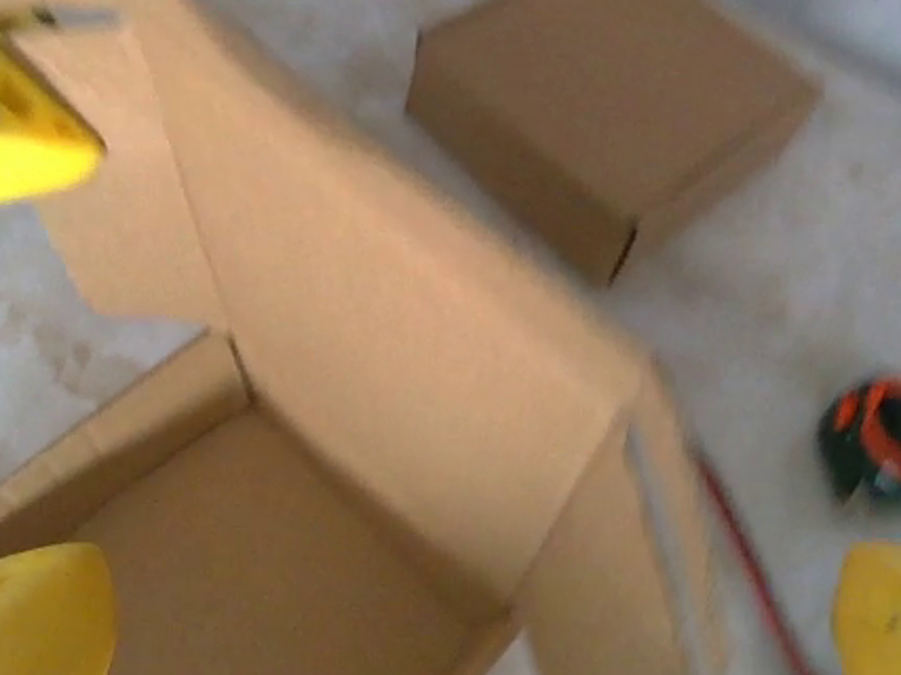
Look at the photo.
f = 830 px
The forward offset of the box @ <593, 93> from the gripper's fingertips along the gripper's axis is 336 mm.
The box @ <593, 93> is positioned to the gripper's right.
